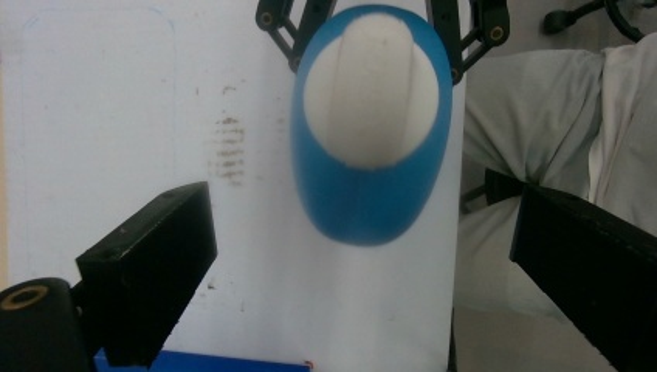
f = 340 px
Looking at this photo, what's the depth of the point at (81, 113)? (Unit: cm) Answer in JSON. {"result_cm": 36.7}
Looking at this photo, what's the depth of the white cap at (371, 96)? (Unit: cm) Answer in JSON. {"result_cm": 8.1}
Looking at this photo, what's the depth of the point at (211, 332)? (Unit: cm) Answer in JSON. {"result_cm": 36.5}
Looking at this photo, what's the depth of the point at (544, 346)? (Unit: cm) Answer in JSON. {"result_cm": 93.0}
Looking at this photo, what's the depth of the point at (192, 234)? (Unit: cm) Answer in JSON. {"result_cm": 8.7}
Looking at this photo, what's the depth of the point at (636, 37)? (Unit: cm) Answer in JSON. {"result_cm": 82.8}
